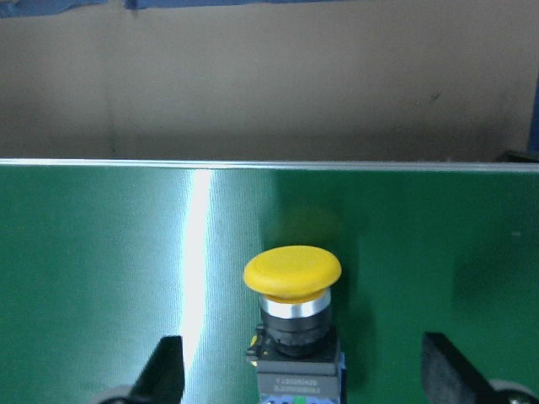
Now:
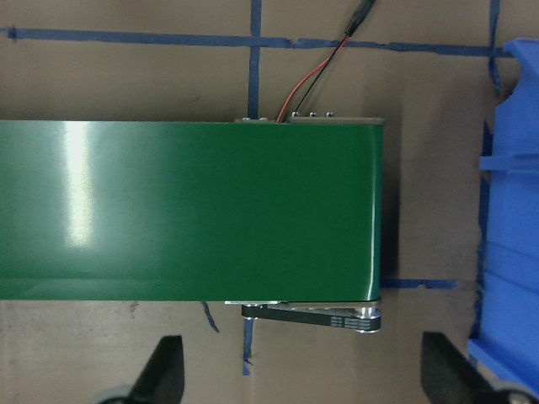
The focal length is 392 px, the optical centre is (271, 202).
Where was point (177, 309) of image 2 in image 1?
out of view
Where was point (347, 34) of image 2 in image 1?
out of view
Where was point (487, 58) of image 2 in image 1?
out of view
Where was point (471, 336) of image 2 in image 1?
out of view
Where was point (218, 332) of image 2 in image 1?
out of view
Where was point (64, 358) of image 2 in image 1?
out of view
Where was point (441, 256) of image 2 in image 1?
out of view
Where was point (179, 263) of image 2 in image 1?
out of view
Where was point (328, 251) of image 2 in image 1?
out of view
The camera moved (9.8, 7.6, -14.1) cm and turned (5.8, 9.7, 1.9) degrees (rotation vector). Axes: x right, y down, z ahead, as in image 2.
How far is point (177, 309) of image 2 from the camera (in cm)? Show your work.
Match in image 1: out of view, so can't triangulate
Depth ≈ 39.8 cm
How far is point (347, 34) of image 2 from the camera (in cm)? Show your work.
Match in image 1: out of view, so can't triangulate
Depth ≈ 36.7 cm
